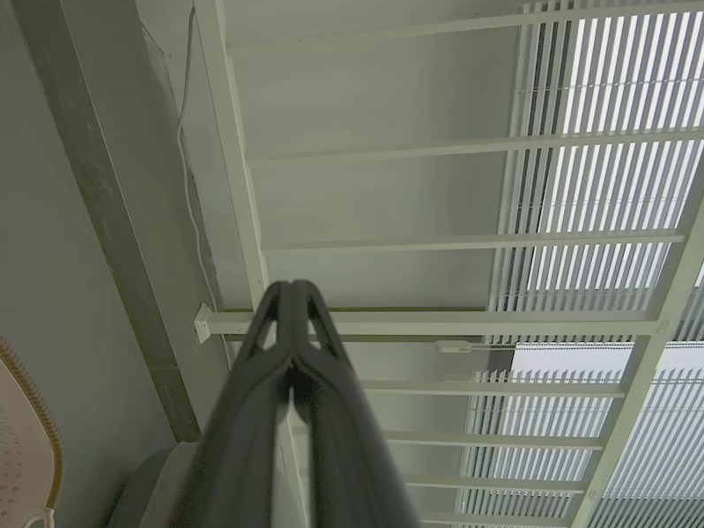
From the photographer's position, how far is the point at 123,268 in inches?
29.01

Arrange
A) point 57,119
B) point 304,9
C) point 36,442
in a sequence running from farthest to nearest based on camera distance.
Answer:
point 304,9 > point 57,119 > point 36,442

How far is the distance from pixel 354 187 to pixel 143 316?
0.56 meters

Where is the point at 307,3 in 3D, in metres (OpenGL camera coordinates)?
(-0.084, 0.499, -0.824)

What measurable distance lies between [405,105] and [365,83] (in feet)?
0.33

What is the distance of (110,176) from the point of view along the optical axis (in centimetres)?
64.9

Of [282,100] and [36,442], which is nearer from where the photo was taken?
[36,442]

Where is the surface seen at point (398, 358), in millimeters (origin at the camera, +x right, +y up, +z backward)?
(129, -270, -1274)

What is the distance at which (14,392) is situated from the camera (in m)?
0.38

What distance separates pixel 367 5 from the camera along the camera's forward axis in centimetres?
83.9

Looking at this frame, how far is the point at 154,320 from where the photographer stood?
0.80m

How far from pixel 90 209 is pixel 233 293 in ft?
1.74

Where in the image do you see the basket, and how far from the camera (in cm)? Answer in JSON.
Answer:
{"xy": [16, 382], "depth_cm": 37.8}

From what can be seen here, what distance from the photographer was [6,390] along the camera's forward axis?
0.38 meters

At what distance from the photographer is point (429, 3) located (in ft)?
2.76

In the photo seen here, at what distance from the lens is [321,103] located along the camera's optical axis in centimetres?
97.1

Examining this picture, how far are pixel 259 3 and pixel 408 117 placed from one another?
38.9cm

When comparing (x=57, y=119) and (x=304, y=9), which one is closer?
(x=57, y=119)
